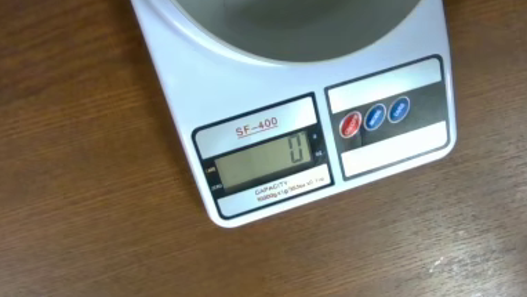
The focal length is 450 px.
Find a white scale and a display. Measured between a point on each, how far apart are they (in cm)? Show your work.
White scale: at (294, 25), depth ≈ 20.2 cm
Display: at (279, 155), depth ≈ 24.6 cm
Offset across the image ≈ 5.6 cm
Depth offset = 24.6 - 20.2 = 4.4 cm
Distance = √(offset across the image² + depth offset²) = √(5.6² + 4.4²) = 7.1 cm
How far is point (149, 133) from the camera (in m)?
0.249
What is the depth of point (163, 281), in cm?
27.4
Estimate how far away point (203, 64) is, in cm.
22.2
